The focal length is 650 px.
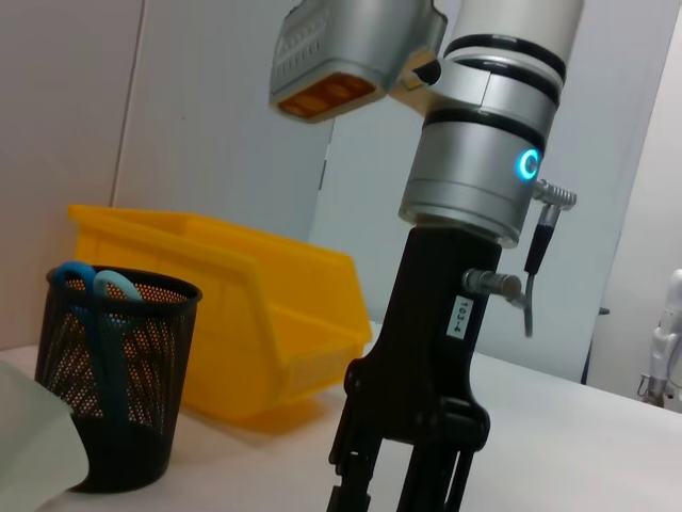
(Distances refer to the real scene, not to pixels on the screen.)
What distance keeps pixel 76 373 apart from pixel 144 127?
0.32m

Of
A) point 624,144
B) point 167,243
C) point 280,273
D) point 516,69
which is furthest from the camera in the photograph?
point 624,144

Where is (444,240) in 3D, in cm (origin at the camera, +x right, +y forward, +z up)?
(4.8, 27.9, 0.8)

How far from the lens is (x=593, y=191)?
795 mm

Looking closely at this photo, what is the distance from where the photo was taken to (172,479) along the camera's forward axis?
37.1cm

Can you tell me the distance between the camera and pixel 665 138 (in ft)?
7.21

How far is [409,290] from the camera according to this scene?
0.28m

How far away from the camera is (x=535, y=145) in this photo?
279 millimetres

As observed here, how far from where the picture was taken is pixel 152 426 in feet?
1.15

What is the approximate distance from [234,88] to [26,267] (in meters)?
0.29

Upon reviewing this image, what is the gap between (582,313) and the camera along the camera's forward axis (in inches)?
31.74

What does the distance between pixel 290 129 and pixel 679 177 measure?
5.990 ft

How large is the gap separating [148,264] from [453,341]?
275 millimetres

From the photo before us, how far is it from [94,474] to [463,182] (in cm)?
23.5

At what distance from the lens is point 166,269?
469 mm

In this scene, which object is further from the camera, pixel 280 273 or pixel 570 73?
pixel 570 73

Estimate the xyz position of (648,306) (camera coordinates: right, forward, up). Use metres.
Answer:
(1.071, 2.232, -0.164)

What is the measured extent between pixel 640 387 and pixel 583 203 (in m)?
1.67

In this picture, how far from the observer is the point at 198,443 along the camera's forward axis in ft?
1.39

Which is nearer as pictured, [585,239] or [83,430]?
[83,430]

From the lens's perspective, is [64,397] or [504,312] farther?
[504,312]

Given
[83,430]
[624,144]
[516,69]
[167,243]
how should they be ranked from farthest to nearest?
1. [624,144]
2. [167,243]
3. [83,430]
4. [516,69]

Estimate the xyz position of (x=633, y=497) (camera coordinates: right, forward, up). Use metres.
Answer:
(0.219, 0.479, -0.175)
